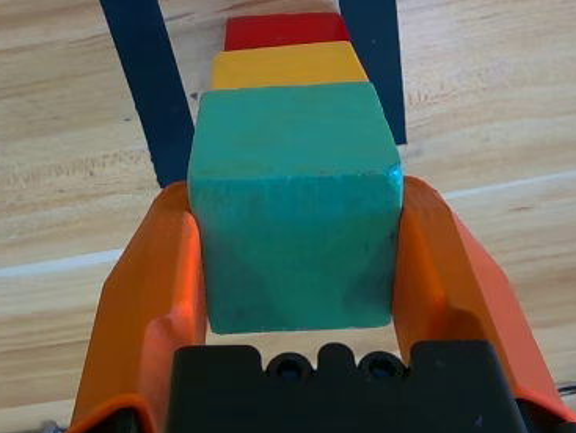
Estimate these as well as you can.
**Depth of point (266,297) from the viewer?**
141 mm

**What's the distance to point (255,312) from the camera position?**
143 mm

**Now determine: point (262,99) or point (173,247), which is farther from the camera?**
point (262,99)

